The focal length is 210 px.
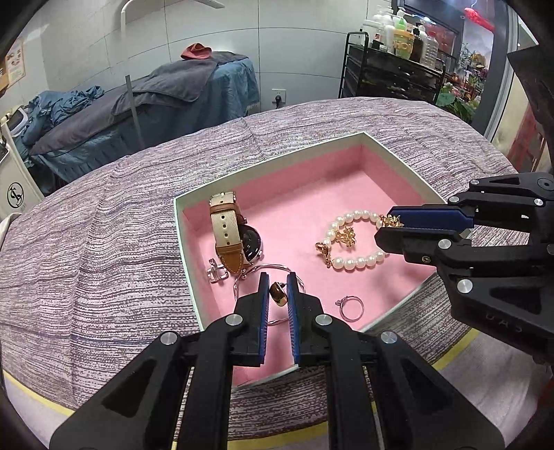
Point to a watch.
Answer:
(239, 239)

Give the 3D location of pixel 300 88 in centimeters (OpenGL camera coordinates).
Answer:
(14.7, 82.8, -110.8)

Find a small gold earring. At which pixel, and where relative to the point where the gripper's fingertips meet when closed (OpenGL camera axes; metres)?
(278,293), offset (0.001, -0.006, 0.010)

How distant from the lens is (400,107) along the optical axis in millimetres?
343

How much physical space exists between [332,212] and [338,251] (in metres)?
0.043

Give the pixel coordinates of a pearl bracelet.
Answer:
[349,264]

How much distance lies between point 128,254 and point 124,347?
0.092 metres

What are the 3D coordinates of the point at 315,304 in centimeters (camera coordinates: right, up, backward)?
(1.9, -3.8, -9.4)

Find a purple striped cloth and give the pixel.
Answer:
(87,242)

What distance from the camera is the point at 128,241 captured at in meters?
0.184

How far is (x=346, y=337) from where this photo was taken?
6.7 cm

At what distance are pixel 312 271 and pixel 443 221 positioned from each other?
0.350 feet

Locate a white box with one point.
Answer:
(277, 163)

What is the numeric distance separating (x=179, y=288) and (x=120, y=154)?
88.1 cm

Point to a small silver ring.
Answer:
(351, 308)

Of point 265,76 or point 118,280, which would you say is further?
point 265,76

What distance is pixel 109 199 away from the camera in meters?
0.228

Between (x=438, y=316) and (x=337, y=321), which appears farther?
(x=438, y=316)

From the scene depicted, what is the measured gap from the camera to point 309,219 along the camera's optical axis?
0.647 feet

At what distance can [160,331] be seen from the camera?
13.3cm

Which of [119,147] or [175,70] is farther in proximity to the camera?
[119,147]

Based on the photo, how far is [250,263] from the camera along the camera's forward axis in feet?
0.535

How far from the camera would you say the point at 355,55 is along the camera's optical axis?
0.660 meters
